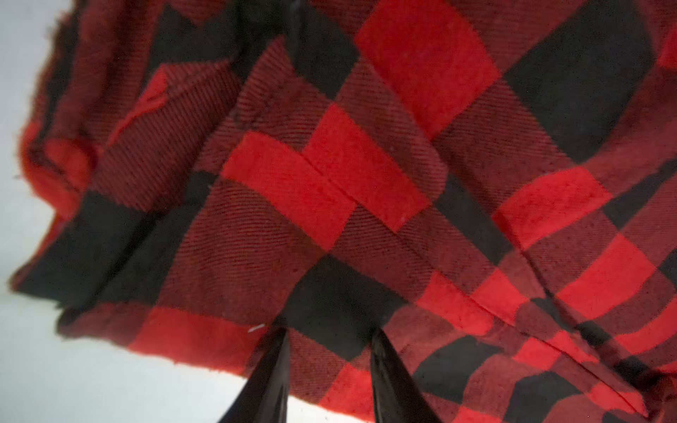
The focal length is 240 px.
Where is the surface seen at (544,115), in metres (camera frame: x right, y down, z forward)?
(0.064, -0.026, 0.072)

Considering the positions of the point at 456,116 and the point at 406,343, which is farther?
the point at 406,343

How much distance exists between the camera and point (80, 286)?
6.0cm

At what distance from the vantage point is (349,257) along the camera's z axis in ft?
0.267

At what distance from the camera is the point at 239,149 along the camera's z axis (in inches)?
2.46

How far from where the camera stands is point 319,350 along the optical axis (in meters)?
0.094

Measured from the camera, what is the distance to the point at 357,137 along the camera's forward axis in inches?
2.64

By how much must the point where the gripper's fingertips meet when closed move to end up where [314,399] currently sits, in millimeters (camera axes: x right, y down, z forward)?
(-7, 25, 7)

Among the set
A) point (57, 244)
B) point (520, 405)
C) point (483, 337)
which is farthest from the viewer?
point (520, 405)

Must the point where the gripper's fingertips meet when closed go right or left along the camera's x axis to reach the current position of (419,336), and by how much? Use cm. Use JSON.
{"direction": "right", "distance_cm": 3.8}

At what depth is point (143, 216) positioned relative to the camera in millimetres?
61

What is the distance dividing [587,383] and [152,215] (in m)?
0.234

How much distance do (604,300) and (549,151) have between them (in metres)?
0.101

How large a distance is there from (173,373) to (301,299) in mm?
72

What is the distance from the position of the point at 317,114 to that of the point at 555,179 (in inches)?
3.33

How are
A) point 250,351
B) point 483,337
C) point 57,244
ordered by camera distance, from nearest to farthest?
point 57,244 → point 250,351 → point 483,337

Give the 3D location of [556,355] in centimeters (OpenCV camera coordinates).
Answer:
(11.7, 7.2, 12.5)

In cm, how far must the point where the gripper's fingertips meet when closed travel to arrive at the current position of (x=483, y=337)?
7.1

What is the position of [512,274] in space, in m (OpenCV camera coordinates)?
(0.072, 0.025, 0.096)

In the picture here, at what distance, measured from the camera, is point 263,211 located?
6.9 centimetres

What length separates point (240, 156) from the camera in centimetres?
6.3

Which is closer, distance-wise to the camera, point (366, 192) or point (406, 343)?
point (366, 192)

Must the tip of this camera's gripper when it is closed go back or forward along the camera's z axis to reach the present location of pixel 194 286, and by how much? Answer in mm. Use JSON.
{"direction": "back", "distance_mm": 25}

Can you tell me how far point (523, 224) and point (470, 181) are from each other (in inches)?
1.24

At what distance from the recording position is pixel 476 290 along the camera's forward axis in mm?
95
